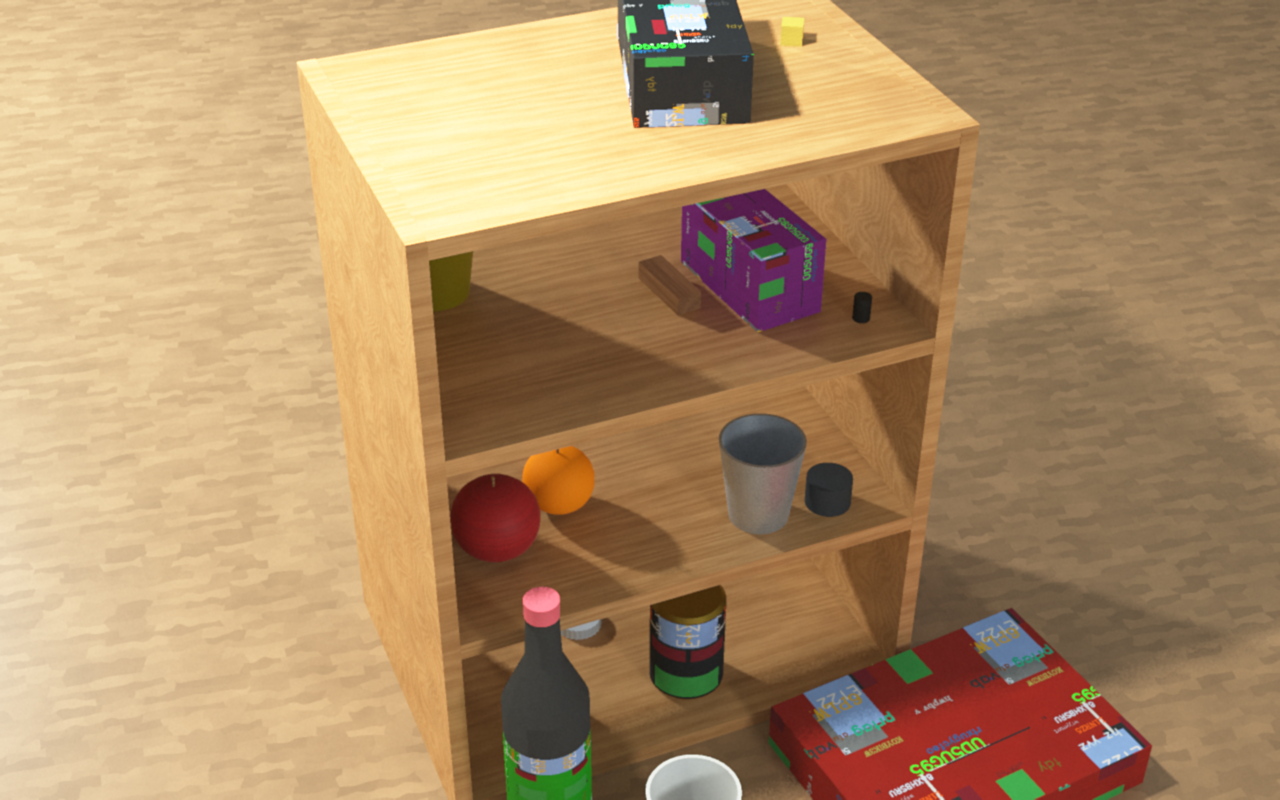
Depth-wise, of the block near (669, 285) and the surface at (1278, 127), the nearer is the block near (669, 285).
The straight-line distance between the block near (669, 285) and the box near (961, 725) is 1.7 ft.
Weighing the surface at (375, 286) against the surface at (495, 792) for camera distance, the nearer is the surface at (375, 286).
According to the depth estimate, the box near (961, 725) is 5.4 ft from the camera.
